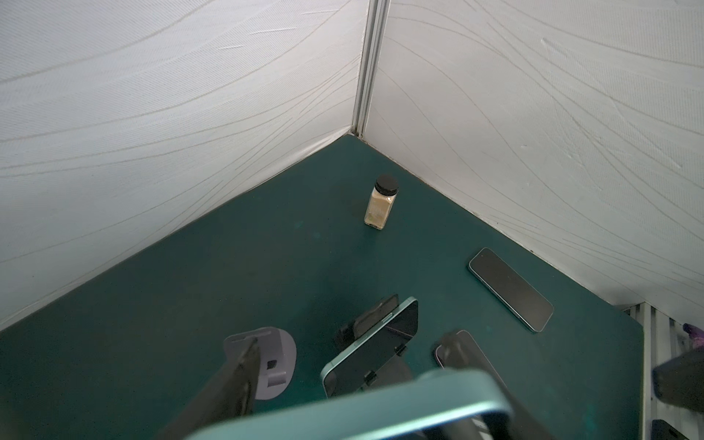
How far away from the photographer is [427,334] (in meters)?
0.394

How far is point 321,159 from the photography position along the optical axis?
61.9 centimetres

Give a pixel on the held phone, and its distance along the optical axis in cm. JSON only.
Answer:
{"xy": [362, 417], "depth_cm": 4.6}

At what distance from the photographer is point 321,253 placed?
1.512 feet

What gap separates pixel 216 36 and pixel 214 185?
0.787 feet

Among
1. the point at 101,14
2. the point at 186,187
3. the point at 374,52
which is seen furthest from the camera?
the point at 374,52

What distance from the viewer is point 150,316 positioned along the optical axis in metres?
0.364

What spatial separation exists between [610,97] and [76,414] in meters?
0.826

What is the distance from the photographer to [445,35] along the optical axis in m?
0.479

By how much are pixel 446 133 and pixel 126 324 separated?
2.211ft

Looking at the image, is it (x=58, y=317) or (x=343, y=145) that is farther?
(x=343, y=145)

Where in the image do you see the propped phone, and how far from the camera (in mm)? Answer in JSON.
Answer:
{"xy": [375, 343], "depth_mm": 288}

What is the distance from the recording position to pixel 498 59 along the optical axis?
442 millimetres

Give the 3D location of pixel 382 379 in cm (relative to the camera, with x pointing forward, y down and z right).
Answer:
(34.4, 22.0, 5.0)

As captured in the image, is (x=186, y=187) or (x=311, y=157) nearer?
(x=186, y=187)

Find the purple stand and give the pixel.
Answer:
(274,354)

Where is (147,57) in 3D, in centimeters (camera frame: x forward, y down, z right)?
(29.6, -17.3, -24.1)

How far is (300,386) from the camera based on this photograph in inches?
13.16

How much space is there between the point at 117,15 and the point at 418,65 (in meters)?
0.501

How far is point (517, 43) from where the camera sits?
1.362ft
